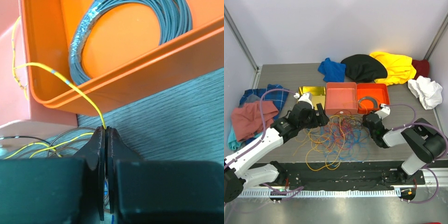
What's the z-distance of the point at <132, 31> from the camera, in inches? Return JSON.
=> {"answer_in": 6.8}
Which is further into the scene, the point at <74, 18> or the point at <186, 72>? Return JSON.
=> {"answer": "point at <74, 18>"}
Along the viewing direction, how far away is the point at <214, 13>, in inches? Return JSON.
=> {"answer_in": 5.4}
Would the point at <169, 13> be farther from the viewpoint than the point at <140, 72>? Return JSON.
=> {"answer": true}
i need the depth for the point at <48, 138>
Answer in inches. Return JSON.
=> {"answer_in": 7.9}
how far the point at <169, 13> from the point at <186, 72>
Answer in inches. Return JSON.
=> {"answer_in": 2.3}
